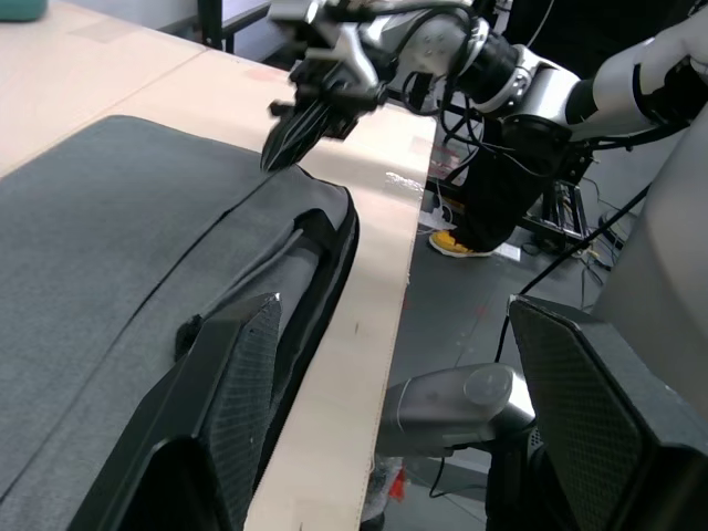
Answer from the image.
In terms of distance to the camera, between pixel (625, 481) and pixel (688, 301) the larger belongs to pixel (688, 301).
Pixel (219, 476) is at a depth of 6.1 centimetres.
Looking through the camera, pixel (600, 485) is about 6.6 centimetres away.
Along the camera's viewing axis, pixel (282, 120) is 35.1 centimetres out.
